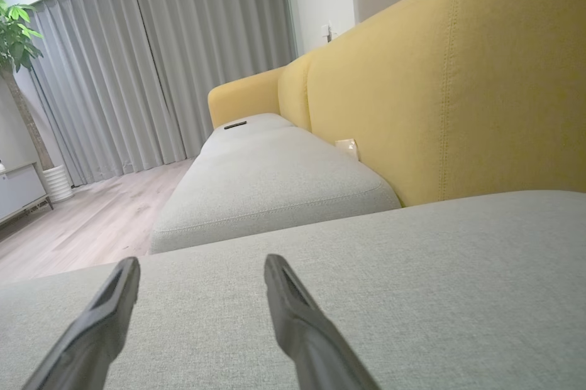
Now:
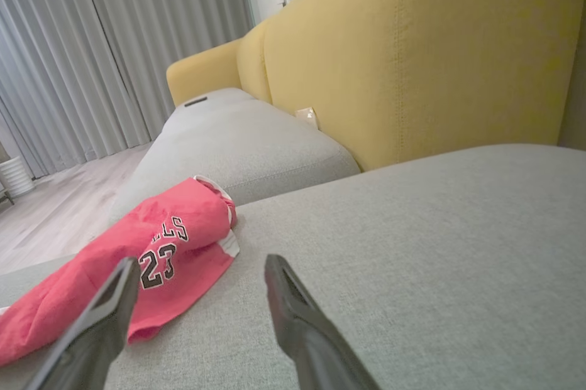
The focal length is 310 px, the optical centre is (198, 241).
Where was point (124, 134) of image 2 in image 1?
[161, 150]
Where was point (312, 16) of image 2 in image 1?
[360, 54]
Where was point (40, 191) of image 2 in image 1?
[78, 198]
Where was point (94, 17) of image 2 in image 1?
[144, 41]
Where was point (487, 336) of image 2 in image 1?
[521, 364]
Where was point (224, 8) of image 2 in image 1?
[268, 37]
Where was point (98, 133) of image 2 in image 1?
[137, 148]
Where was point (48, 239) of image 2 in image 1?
[84, 245]
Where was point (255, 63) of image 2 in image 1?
[297, 92]
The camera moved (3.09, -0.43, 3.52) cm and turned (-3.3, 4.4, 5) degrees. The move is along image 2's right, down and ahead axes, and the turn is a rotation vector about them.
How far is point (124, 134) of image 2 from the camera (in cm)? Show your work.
Match in image 1: (161, 150)
Lens distortion: small
Without the rotation = (161, 150) rotated by (3.3, -4.4, -5) degrees = (127, 134)
Parallax in x = 127 − 124 = 3 px, too small to triangulate
Depth ≈ 370.8 cm
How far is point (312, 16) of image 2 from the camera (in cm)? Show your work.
Match in image 1: (360, 54)
Lens distortion: small
Without the rotation = (360, 54) rotated by (3.3, -4.4, -5) degrees = (319, 23)
Parallax in x = 319 − 312 = 7 px, too small to triangulate
Depth ≈ 72.3 cm
